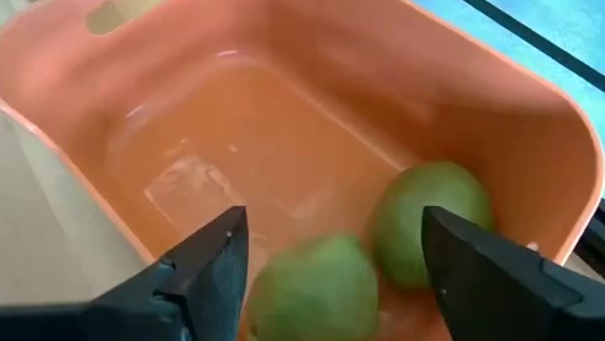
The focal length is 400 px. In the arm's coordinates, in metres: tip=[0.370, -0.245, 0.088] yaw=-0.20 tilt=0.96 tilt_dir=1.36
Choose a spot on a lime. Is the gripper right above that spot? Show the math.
Lime: pixel (312, 297)
Going straight down, the gripper lands at: (323, 280)
Offset right in the image ≈ -0.004 m
Offset up in the image ≈ -0.005 m
Image right, in the arm's axes = (cos(yaw), sin(yaw)) = (cos(-0.20), sin(-0.20)) = (0.980, -0.199)
Image up, in the arm's axes = (-sin(yaw), cos(yaw)) = (0.199, 0.980)
Move = offset right · image right + offset up · image up = -0.004 · (0.980, -0.199) + (-0.005) · (0.199, 0.980) = (-0.005, -0.004) m
Target = tip + move = (0.370, -0.245) + (-0.005, -0.004) = (0.365, -0.249) m
Length of the move = √((-0.005)² + (-0.004)²) = 0.006 m
Lined up (within 0.02 m)? 0.006 < 0.02, so yes
